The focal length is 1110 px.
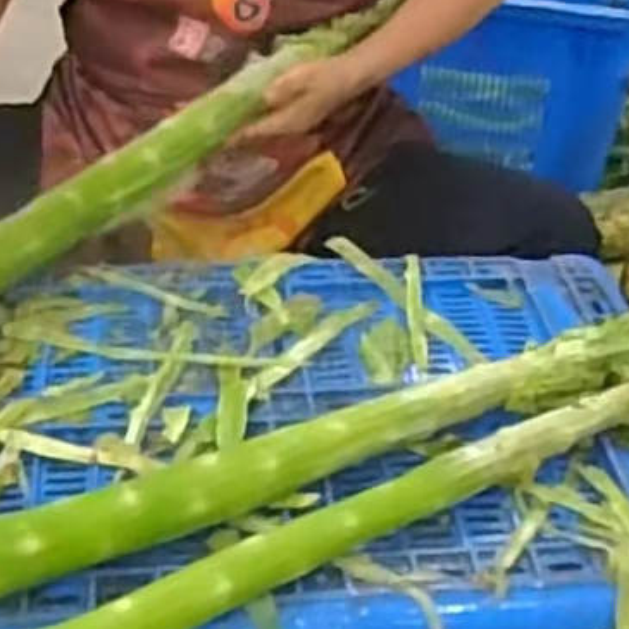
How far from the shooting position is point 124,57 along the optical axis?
108.2 cm

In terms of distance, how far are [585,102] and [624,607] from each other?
1042mm

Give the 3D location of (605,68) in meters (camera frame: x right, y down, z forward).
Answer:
(0.391, -0.327, 1.534)

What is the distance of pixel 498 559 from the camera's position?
2.167 ft

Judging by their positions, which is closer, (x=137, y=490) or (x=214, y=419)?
(x=137, y=490)

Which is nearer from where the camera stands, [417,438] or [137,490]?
[137,490]

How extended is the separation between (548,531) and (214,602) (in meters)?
0.221

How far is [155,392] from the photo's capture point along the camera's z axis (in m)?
0.775

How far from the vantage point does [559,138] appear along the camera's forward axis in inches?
62.22

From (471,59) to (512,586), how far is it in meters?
1.027

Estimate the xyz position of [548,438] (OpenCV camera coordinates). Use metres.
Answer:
(0.152, 0.080, 0.715)

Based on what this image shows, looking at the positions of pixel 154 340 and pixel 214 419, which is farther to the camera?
pixel 154 340

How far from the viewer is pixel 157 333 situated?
33.10 inches

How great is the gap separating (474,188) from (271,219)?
0.205 meters

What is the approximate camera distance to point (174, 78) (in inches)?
42.54

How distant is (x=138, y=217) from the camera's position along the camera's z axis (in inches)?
44.19

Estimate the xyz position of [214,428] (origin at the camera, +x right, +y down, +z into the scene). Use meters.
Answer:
(-0.067, 0.076, 0.742)

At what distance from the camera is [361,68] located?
1033 mm

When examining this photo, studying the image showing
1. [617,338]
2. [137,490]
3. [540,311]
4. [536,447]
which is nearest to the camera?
[137,490]

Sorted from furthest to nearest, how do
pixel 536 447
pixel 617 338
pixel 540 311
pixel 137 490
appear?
pixel 540 311 > pixel 617 338 > pixel 536 447 > pixel 137 490

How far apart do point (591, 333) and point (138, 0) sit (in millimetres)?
513

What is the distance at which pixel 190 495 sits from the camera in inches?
25.79

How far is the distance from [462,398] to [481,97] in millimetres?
904
